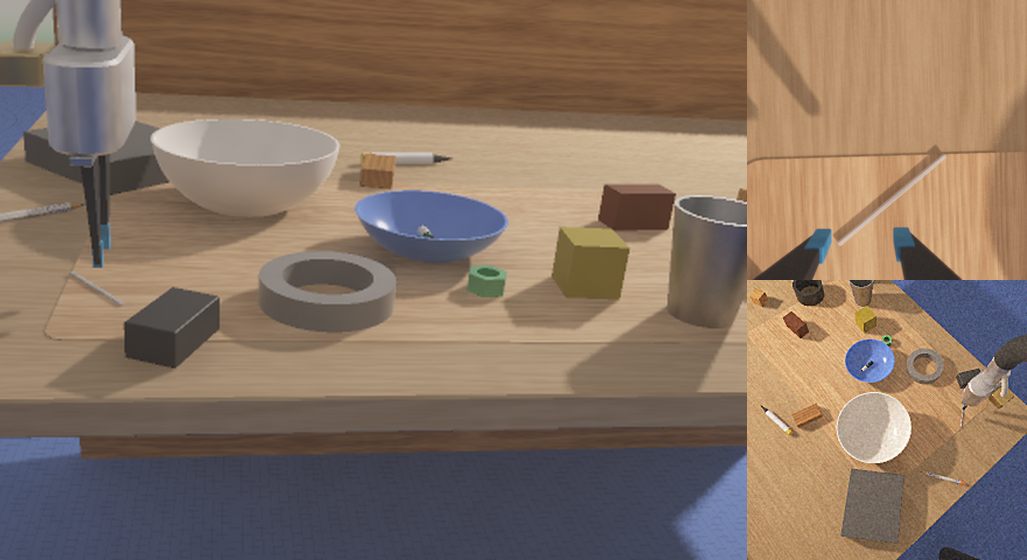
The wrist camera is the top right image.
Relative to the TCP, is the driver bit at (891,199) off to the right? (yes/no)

yes

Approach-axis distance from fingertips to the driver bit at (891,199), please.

about 33 mm

